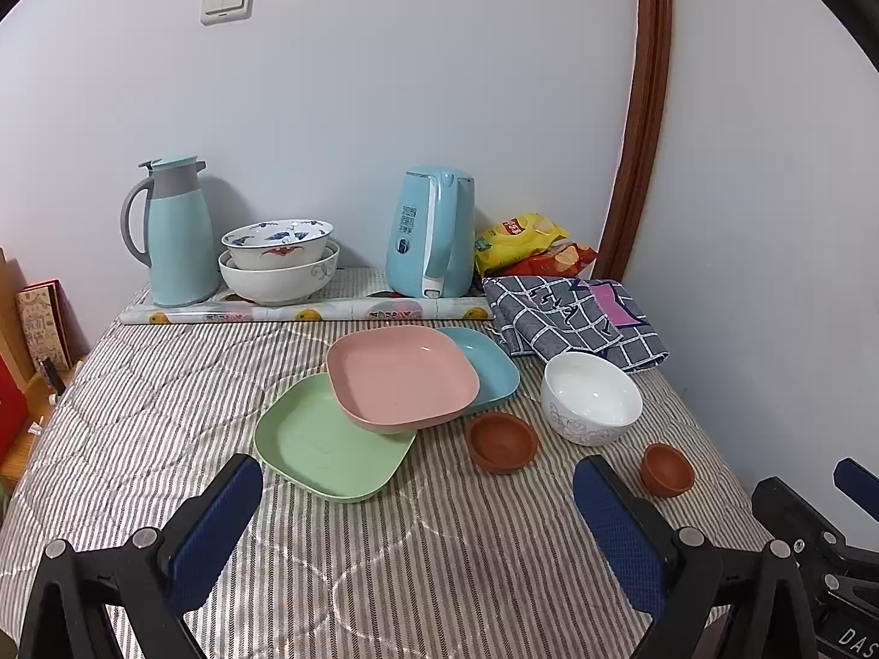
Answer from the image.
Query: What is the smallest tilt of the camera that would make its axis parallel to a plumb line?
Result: about 57°
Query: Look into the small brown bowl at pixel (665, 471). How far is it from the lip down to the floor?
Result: about 1.9cm
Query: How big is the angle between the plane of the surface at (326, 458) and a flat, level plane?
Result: about 4°
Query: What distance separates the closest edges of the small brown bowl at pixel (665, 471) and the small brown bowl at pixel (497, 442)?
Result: about 12.1cm
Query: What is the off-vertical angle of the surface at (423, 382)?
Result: about 79°
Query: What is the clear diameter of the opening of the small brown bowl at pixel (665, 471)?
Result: about 6.4cm
